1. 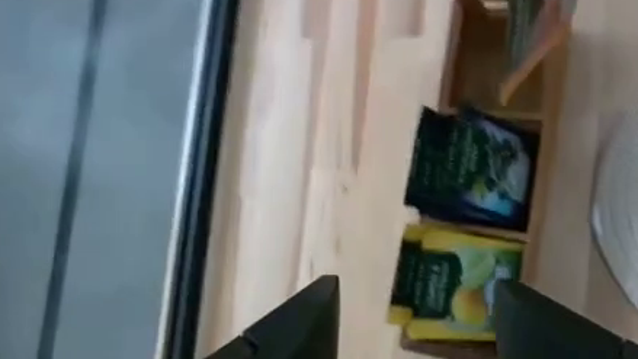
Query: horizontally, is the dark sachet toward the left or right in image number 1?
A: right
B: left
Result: A
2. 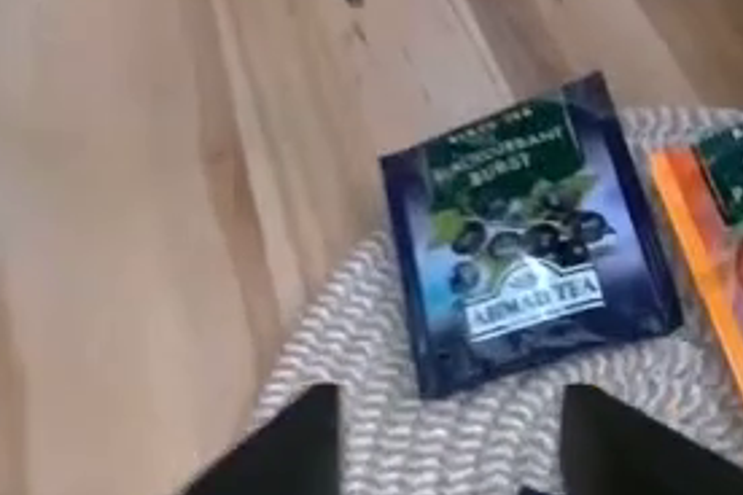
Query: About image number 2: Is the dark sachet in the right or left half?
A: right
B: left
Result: A
